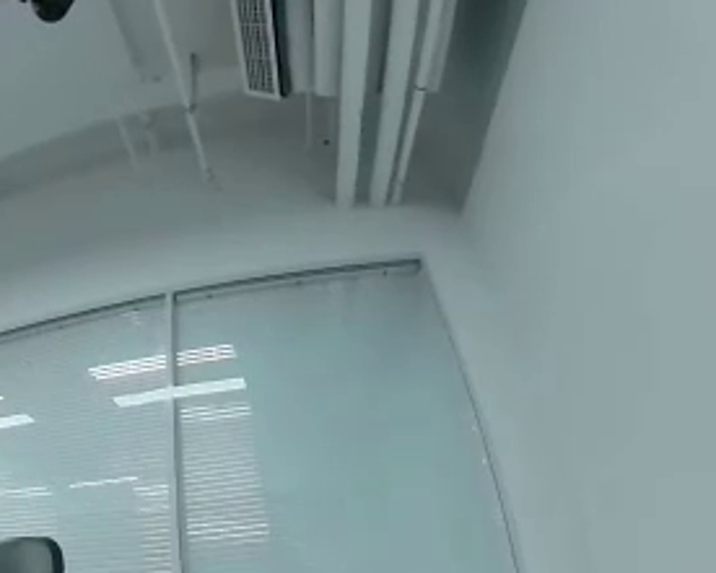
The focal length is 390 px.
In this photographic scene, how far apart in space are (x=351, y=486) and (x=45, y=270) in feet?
6.645

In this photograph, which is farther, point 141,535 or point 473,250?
point 473,250

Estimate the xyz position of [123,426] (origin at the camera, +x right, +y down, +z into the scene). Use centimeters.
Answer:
(-92.2, 50.4, 128.8)

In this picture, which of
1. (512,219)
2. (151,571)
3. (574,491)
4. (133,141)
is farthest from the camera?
(133,141)

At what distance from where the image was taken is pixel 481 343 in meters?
1.575

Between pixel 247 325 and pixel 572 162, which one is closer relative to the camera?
pixel 572 162

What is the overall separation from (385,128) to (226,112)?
4.350ft

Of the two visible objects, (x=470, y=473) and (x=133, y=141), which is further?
(x=133, y=141)

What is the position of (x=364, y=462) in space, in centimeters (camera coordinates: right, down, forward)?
(4.0, 59.2, 125.6)

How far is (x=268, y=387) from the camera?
144.0 centimetres

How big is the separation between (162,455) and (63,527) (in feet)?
1.634

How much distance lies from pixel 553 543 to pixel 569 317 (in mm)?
729

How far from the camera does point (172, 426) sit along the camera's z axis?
130.4cm

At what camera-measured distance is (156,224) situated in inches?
81.37

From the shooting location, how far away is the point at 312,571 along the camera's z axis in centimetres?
99.4

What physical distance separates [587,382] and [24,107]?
2.873m

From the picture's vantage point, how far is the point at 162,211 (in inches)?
84.37

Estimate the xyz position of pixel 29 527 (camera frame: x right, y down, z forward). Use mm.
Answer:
(-1257, 838, 955)

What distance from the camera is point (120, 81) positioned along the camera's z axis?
1.906 meters

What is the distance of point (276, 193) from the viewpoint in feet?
7.317

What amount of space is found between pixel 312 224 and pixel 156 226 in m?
0.851

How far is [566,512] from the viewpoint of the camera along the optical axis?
44.92 inches

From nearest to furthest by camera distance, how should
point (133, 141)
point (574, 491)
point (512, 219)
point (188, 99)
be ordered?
point (574, 491)
point (512, 219)
point (188, 99)
point (133, 141)
